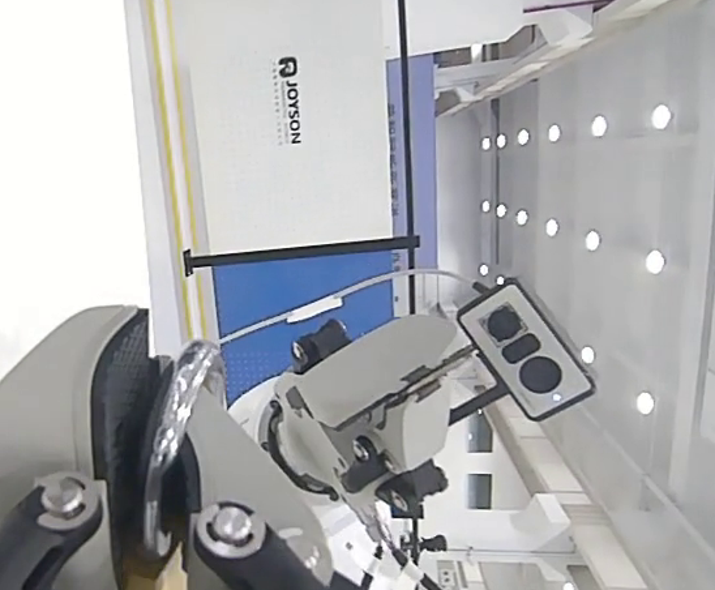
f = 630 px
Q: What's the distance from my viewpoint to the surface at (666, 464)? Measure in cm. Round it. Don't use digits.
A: six hundred eighty-six centimetres
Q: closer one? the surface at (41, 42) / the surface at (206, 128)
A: the surface at (41, 42)
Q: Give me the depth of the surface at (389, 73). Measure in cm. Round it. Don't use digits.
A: three hundred thirty-nine centimetres
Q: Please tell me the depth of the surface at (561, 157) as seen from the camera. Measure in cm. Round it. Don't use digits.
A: eight hundred seventeen centimetres
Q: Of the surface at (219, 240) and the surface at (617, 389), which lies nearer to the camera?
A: the surface at (219, 240)
